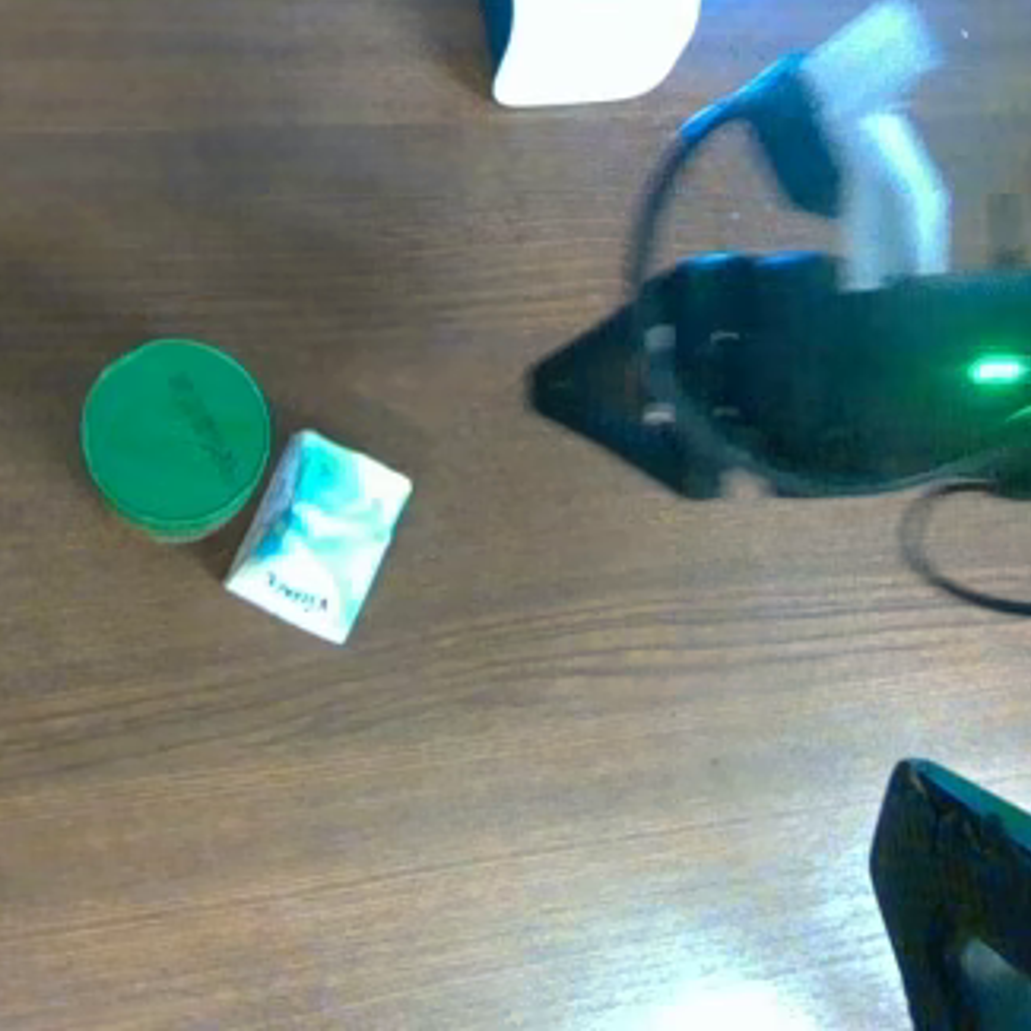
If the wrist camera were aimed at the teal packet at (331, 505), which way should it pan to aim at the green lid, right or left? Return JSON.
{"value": "left"}
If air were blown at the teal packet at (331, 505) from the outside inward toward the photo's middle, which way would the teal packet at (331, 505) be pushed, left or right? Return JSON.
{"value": "right"}
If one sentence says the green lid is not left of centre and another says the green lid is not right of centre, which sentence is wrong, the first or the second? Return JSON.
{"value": "the first"}
